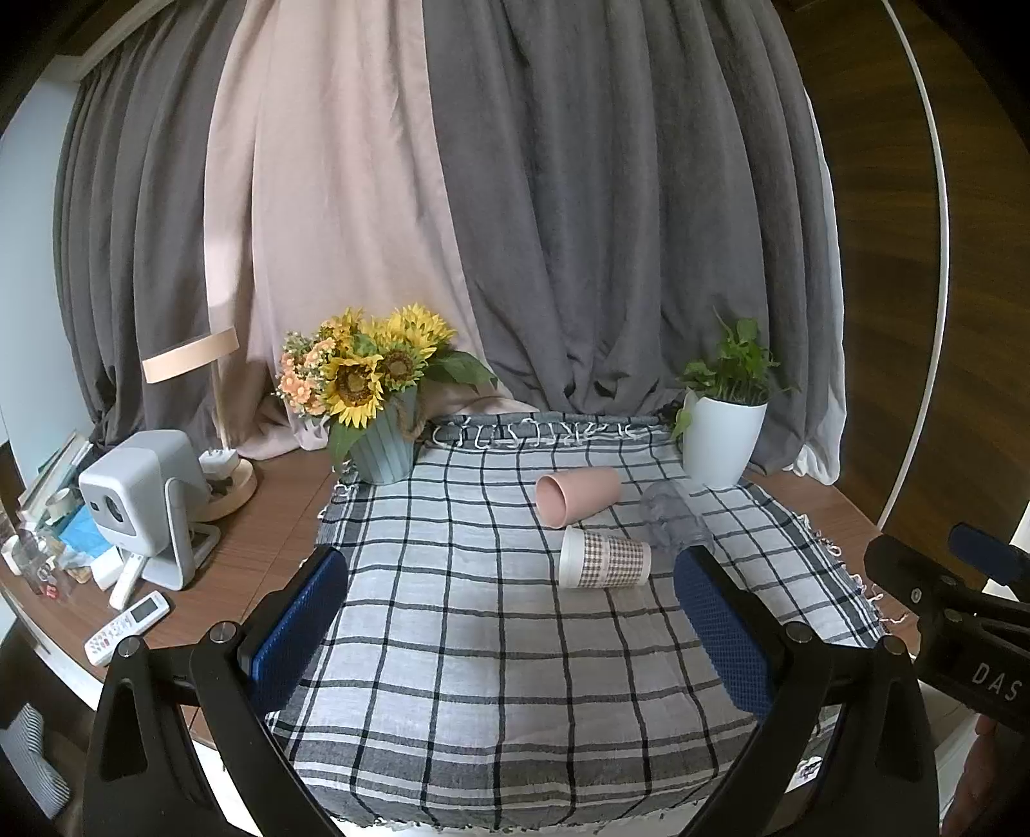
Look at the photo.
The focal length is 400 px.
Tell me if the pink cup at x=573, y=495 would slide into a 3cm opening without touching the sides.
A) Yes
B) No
B
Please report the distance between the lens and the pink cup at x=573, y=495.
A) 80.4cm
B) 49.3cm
B
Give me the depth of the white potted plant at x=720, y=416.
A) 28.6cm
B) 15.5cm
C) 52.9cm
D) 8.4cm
C
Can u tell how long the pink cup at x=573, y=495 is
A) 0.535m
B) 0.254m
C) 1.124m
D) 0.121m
D
